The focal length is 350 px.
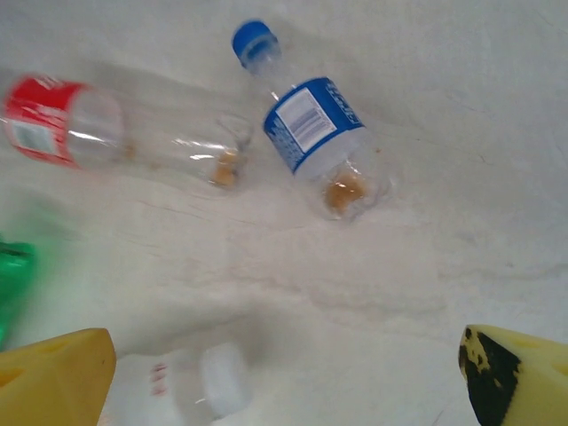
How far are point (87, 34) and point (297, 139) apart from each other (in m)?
0.234

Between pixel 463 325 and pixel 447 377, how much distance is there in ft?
0.120

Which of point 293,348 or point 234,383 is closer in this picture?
point 234,383

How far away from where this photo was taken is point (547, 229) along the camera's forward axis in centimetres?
24.4

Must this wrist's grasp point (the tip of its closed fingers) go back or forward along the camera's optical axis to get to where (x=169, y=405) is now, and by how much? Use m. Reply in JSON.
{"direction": "forward", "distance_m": 0.096}

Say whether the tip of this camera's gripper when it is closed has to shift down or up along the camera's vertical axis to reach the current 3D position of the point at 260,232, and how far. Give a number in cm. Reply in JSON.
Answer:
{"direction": "up", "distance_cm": 2.2}

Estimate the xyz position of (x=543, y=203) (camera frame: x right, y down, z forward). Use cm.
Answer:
(18.9, -0.8, 24.8)

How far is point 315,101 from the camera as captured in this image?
21.2cm

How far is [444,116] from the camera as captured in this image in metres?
0.265

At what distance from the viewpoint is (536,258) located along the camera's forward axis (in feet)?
0.791

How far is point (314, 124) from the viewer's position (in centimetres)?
21.0

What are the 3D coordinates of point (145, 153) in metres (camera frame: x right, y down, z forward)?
(-0.107, -0.048, 0.275)

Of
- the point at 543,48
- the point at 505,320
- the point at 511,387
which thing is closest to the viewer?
the point at 511,387

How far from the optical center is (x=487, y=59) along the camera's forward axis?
271mm

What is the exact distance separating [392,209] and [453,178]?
0.168 feet

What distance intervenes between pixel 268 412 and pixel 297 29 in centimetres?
29.6

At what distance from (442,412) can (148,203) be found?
257mm

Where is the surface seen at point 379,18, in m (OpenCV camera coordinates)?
(0.082, -0.162, 0.285)

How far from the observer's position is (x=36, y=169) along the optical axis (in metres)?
0.287

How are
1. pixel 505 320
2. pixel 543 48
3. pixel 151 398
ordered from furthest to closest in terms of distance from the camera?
1. pixel 543 48
2. pixel 505 320
3. pixel 151 398

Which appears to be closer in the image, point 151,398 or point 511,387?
point 511,387

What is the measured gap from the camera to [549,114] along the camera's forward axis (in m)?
0.259

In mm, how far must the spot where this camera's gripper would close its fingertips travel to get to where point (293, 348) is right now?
163

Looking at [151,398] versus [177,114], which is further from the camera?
[177,114]

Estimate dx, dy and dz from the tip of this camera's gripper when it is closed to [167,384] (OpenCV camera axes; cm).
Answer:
(-6.4, 6.0, 10.0)

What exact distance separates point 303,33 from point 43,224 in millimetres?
263

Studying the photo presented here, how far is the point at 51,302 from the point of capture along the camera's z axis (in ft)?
0.871
